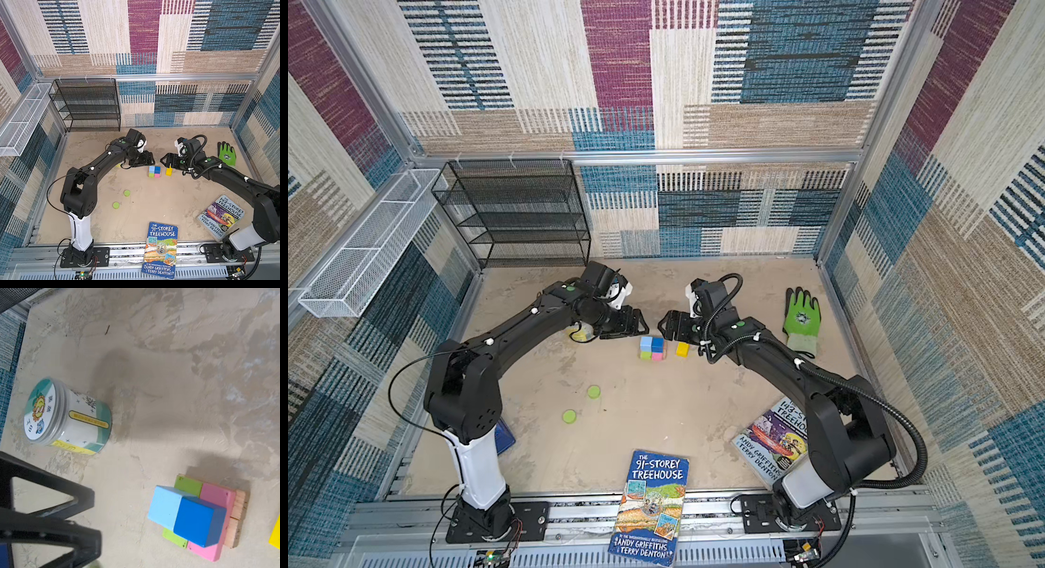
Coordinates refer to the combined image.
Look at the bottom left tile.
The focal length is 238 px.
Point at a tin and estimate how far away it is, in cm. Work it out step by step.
Pixel: (67, 418)
Edges: (62, 447), (73, 391)
Size in pixels = sqrt((73 - 62)**2 + (447 - 391)**2) = 57 px
Real size ~ 7.1 cm
Depth = focal length * real size / size in pixels = 238 * 7.1 / 57 = 29.6 cm
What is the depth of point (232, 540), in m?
0.215
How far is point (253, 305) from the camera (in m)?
0.253
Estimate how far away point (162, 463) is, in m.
0.289
